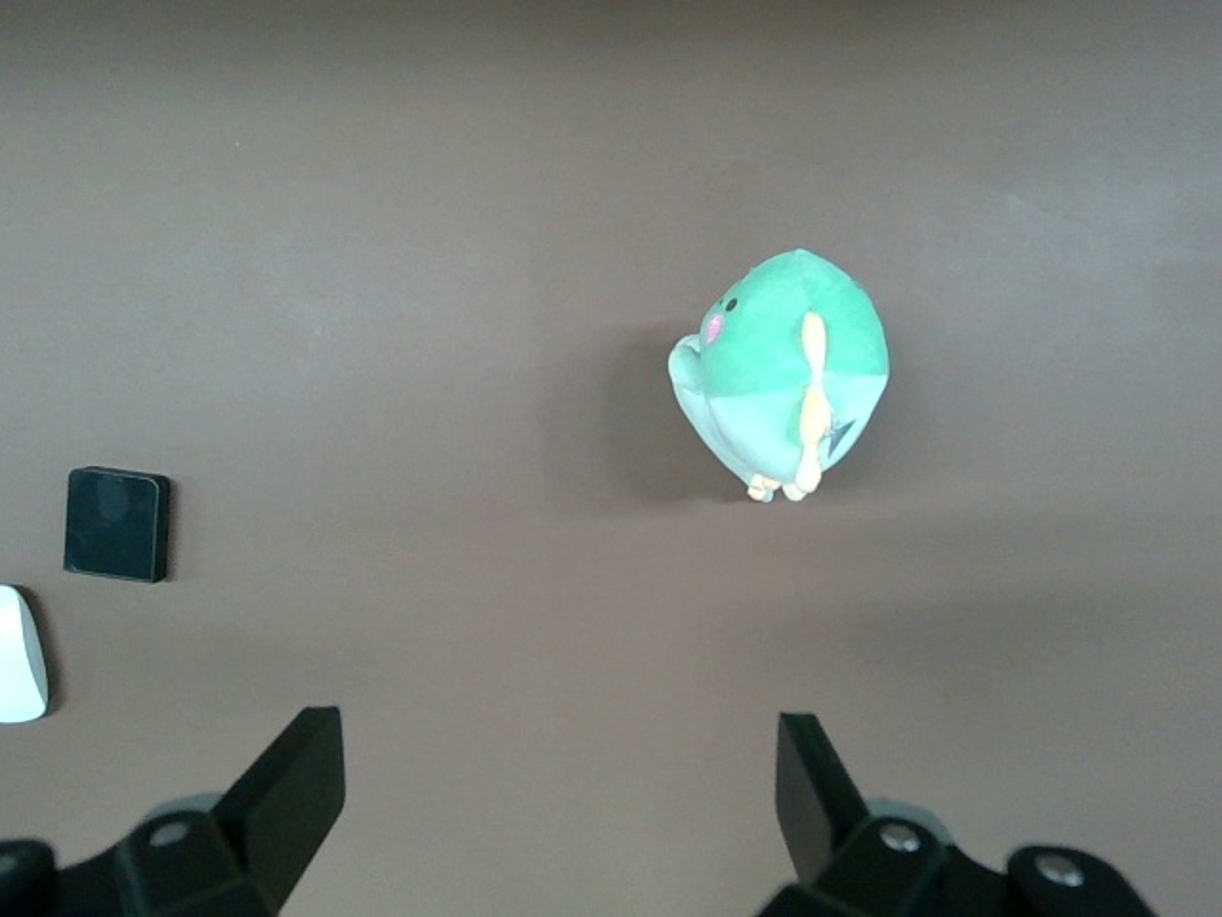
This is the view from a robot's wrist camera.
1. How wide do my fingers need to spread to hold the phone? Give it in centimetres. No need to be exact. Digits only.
8
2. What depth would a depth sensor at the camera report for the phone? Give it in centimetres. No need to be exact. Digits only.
57
